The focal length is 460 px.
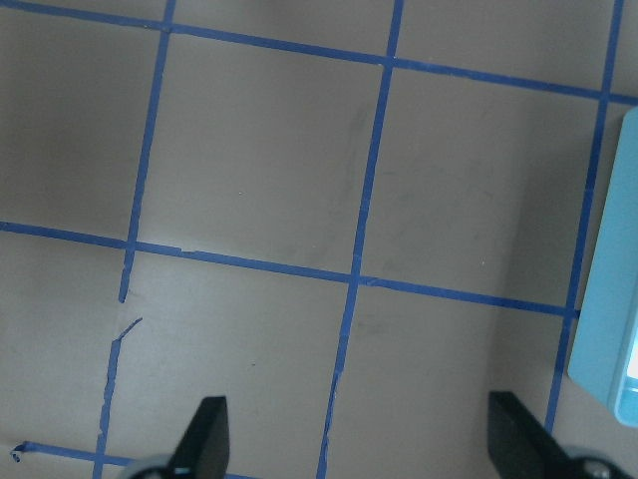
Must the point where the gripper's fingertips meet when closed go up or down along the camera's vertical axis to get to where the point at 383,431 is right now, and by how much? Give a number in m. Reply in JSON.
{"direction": "down", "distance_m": 0.155}

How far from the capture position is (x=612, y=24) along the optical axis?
499mm

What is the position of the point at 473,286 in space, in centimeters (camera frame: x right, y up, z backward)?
(16.6, -5.2, -50.8)

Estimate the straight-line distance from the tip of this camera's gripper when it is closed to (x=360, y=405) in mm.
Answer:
375

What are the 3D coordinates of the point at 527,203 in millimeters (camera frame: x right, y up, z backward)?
(225, 40, -505)

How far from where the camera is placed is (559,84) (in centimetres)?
50.1

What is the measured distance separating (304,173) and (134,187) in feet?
0.614

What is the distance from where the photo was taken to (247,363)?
0.512 metres

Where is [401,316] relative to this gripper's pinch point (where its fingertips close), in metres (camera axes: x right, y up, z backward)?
(0.076, -0.027, -0.349)

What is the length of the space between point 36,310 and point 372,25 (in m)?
0.483

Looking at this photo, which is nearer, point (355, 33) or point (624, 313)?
point (624, 313)

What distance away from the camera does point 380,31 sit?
50.1 cm

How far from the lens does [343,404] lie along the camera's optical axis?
20.18 inches

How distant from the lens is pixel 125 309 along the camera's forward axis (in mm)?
511

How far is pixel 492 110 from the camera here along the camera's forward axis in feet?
1.648

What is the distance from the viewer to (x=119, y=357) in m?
0.513

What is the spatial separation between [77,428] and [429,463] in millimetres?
394

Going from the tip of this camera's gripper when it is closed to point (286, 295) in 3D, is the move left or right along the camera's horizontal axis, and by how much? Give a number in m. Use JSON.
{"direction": "left", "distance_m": 0.050}

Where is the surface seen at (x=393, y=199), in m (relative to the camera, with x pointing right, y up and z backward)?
(0.079, 0.044, -0.506)

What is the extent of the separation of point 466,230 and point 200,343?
0.317 m

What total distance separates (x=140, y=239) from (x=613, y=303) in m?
0.489

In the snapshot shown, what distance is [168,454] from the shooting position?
516 millimetres

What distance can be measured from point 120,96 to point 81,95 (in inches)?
1.69

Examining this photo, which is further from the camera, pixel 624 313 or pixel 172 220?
pixel 172 220
